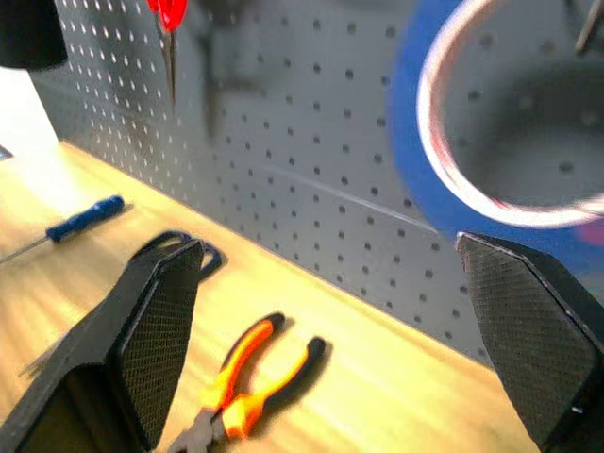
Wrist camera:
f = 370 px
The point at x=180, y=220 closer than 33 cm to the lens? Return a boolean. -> False
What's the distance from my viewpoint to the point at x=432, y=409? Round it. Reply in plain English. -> The point at x=432, y=409 has a depth from the camera of 25 cm.
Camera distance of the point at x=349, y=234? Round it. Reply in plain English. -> The distance from the camera to the point at x=349, y=234 is 29 cm.
